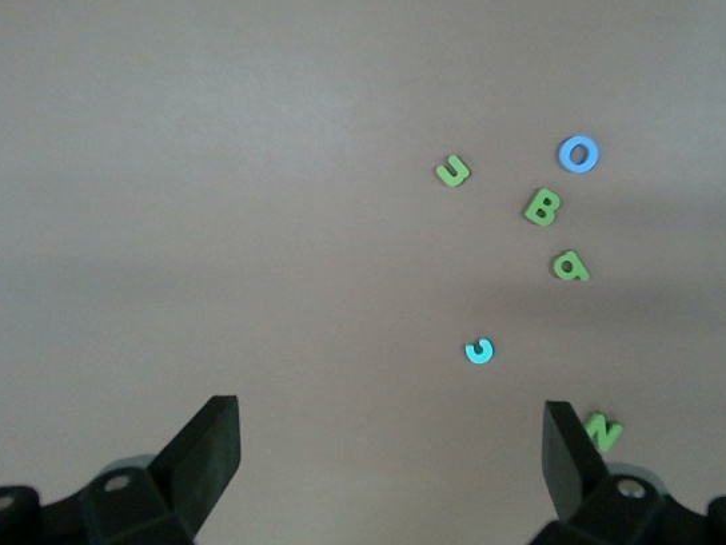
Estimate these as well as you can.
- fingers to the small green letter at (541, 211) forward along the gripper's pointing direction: 330 millimetres
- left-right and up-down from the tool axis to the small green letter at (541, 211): Right 120 millimetres, up 51 millimetres
